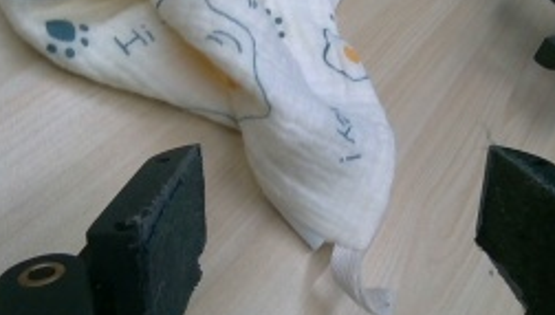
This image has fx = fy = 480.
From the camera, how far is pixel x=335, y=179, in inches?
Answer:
6.7
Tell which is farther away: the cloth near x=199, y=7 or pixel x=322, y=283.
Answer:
pixel x=322, y=283
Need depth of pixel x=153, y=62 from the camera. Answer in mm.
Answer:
168
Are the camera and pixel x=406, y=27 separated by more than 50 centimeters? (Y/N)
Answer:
N
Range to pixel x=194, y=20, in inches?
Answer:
5.9
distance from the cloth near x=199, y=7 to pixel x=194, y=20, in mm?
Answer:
5
